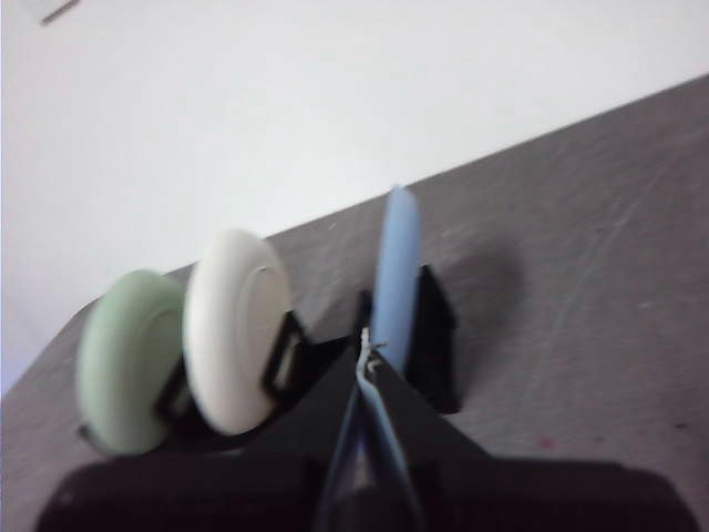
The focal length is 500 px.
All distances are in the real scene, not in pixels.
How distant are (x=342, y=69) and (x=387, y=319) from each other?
1.709 feet

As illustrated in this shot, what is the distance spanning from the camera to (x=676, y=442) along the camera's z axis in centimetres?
33.1

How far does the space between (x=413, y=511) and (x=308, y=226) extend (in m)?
0.830

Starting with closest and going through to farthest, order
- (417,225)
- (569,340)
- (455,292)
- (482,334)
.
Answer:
(417,225)
(569,340)
(482,334)
(455,292)

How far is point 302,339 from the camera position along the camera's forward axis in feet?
1.848

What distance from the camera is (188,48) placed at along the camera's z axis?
2.484 feet

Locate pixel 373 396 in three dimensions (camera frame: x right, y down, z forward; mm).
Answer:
(2, 28, 106)

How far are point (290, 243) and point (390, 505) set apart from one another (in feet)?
2.603

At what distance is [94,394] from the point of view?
455 millimetres

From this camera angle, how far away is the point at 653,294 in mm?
432

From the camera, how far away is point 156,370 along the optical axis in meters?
0.522

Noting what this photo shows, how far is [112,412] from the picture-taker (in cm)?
46.7

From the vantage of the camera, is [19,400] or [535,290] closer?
[535,290]

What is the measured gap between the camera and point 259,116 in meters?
0.808

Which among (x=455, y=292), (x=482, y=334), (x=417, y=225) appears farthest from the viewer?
(x=455, y=292)

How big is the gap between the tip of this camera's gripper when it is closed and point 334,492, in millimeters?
48

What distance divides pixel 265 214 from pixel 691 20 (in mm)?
703

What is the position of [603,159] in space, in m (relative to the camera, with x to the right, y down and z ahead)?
(0.300, -0.132, 0.629)

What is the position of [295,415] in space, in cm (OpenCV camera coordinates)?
(-1.3, 2.8, 9.2)

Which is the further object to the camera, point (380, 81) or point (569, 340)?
point (380, 81)

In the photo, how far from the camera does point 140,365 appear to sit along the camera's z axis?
49.7cm

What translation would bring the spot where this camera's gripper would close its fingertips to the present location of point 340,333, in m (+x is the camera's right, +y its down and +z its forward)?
(-0.027, 0.057, 0.466)

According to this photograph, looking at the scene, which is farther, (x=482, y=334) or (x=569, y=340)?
(x=482, y=334)

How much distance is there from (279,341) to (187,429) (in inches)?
5.94

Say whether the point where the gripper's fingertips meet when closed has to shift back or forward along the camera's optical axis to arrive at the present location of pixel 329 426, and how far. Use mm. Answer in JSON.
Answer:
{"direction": "back", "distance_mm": 46}

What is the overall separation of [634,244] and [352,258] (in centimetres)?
36.6

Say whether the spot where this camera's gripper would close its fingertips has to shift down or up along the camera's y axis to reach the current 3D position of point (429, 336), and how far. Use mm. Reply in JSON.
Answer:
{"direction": "down", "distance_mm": 34}
